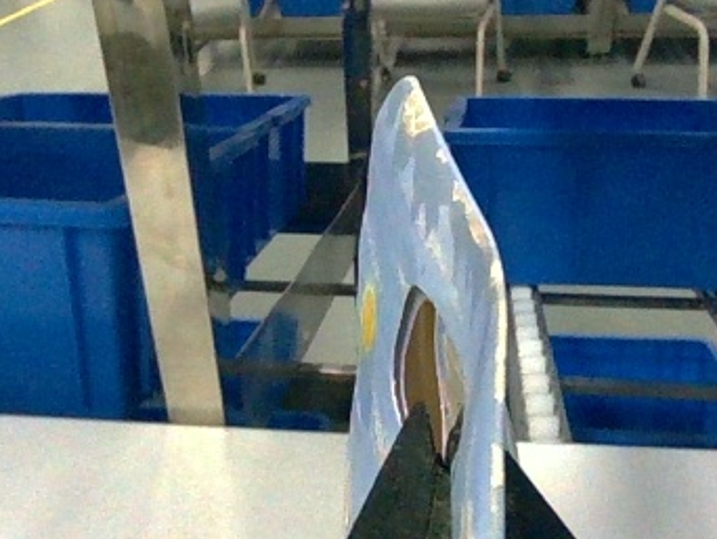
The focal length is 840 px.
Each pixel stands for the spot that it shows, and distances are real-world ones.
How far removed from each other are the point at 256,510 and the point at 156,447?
8.3 centimetres

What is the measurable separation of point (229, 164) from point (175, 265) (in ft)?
1.241

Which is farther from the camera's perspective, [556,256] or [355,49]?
[355,49]

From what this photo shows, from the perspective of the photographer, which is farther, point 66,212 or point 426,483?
point 66,212

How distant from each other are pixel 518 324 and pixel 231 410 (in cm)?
36.5

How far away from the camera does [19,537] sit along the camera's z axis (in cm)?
46.3

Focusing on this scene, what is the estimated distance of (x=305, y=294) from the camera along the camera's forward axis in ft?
2.742

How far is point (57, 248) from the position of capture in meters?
0.582

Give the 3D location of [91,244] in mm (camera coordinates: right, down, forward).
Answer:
(-183, -17, 578)

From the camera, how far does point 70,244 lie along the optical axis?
0.579m

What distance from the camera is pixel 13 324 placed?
61.2 cm

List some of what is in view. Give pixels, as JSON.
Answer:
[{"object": "bag", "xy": [416, 193]}]

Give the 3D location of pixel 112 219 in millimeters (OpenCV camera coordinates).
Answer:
(-164, -34, 562)

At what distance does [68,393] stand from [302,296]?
27.1 centimetres

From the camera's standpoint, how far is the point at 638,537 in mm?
444

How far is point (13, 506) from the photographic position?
1.585ft

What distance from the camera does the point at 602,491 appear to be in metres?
0.471

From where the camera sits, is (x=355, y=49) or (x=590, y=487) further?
(x=355, y=49)
